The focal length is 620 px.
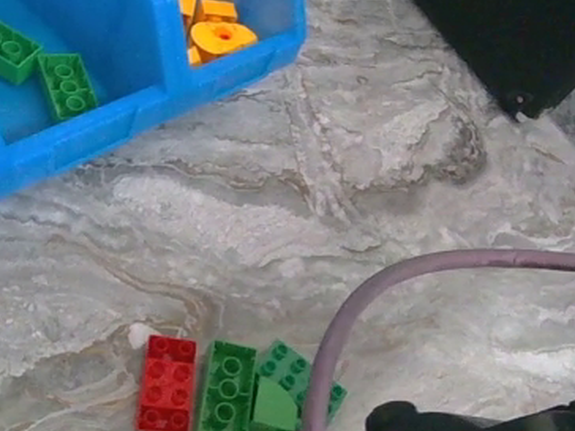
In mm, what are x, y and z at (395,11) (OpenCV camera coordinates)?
(132, -246, 765)

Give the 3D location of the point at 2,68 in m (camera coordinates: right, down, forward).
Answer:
(-0.212, -0.109, 0.481)

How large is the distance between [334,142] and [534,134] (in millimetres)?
286

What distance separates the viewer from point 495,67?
0.720m

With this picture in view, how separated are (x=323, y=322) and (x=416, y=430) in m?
0.295

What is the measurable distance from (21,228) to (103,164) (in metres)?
0.083

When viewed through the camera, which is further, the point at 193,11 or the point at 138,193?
the point at 193,11

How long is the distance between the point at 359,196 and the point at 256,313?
0.166 m

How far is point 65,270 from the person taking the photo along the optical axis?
0.427 m

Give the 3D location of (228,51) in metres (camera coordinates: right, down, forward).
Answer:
(-0.051, -0.142, 0.556)

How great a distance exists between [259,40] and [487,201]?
0.909 feet

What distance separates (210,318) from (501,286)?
28.6 centimetres

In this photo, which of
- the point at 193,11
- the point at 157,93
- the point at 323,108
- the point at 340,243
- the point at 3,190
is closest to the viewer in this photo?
the point at 3,190

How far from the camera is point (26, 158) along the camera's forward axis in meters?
0.401

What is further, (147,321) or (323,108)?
(323,108)

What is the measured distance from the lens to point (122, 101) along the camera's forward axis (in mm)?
455

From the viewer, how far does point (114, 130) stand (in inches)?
18.05

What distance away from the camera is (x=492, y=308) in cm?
55.1

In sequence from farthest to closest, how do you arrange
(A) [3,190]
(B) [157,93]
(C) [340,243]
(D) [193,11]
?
(D) [193,11] > (C) [340,243] > (B) [157,93] > (A) [3,190]

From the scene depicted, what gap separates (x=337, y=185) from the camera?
1.857 ft

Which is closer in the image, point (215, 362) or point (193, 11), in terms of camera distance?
point (215, 362)

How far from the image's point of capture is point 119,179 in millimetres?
485

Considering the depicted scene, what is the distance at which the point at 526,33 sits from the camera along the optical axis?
0.677m
